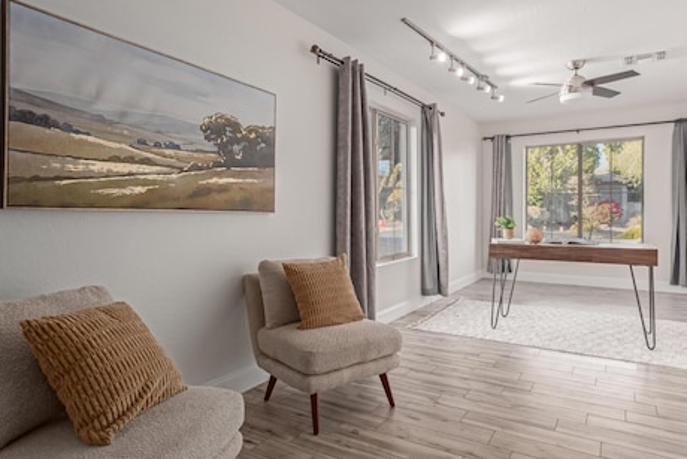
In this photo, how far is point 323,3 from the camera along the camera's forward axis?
3.11 meters

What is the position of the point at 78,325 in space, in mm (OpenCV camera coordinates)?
(-862, 309, 1479)

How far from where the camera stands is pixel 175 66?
2398mm

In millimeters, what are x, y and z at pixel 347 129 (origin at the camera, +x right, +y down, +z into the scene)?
(27, -793, 3612)

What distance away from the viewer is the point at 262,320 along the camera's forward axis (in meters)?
2.74

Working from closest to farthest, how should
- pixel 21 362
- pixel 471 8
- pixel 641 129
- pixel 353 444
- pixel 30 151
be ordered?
pixel 21 362 < pixel 30 151 < pixel 353 444 < pixel 471 8 < pixel 641 129

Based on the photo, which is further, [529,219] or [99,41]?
[529,219]

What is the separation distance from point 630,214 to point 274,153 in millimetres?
5908

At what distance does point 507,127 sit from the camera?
7484mm

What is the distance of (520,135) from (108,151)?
6.67m

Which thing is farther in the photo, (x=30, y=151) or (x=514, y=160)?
(x=514, y=160)

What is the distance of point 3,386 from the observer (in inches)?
51.9

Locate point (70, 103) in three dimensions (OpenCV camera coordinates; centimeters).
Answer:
(-118, -55, 194)

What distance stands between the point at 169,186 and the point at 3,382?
1251mm

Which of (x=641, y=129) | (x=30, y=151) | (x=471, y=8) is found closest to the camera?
(x=30, y=151)

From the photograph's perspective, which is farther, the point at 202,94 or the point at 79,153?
the point at 202,94

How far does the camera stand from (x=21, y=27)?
69.3 inches

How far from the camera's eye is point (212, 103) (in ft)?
8.55

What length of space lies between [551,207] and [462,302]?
279 centimetres

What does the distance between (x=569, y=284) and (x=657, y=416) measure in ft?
15.6

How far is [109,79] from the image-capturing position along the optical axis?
6.87ft

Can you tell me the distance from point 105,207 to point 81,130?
1.16 ft

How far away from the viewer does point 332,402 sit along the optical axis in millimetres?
2761
